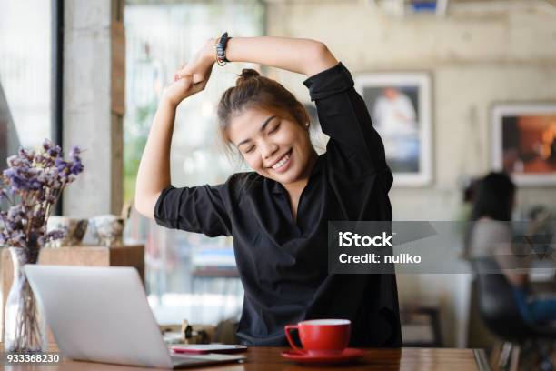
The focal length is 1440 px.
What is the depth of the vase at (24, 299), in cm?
291.3
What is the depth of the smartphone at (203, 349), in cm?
287.2
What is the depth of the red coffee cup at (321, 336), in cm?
269.6
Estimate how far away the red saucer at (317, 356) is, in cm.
267.9
